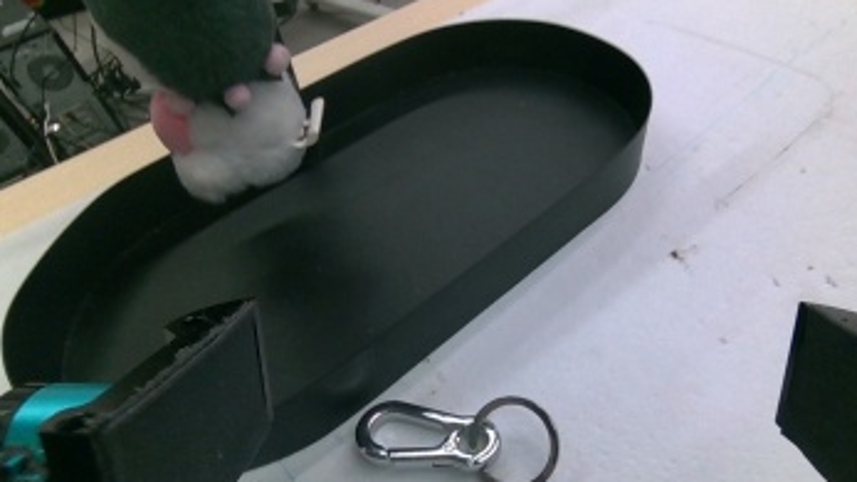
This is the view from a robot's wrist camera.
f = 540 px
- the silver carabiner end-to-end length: 4.8 cm
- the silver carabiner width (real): 1.9 cm
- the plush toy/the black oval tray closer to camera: the plush toy
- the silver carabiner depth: 17.5 cm
